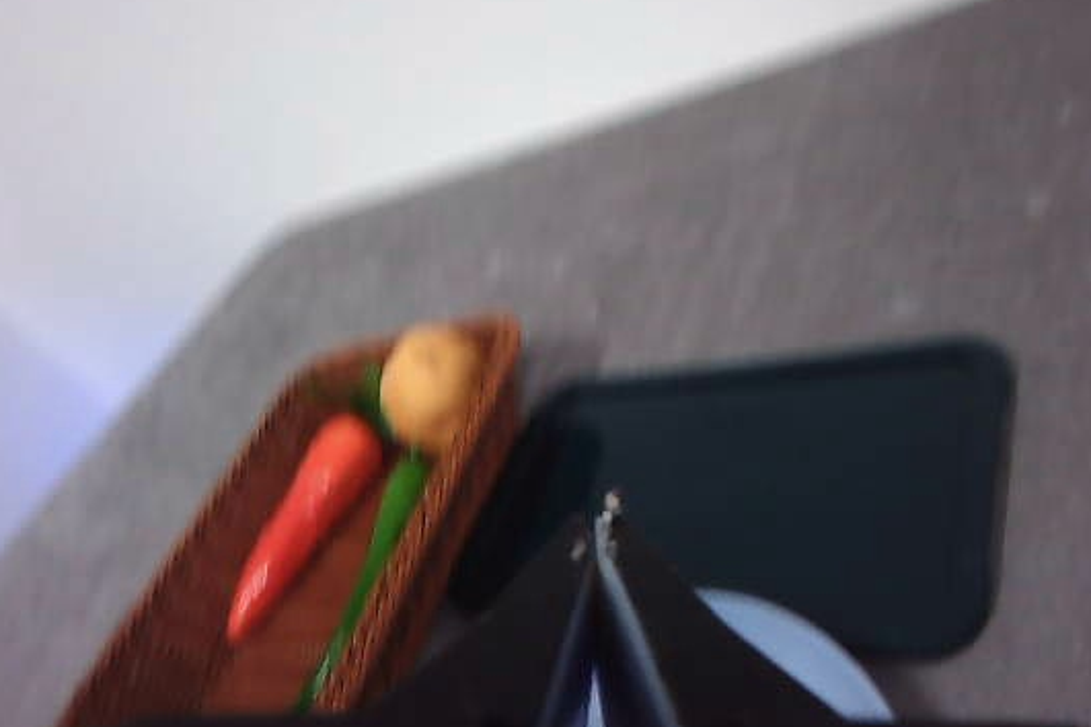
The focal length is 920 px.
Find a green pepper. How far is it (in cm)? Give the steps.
Location: (407, 477)
Endpoints: (322, 688), (417, 454)
Span in pixels = √((417 - 322)² + (688 - 454)²) = 253 px
True span ≈ 13.2 cm
Distance from the camera = focal length · true span / span in pixels = 920 · 13.2 / 253 = 48.0 cm
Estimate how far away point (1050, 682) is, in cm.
31.0
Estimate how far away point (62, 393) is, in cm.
130.1
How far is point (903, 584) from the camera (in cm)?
35.8
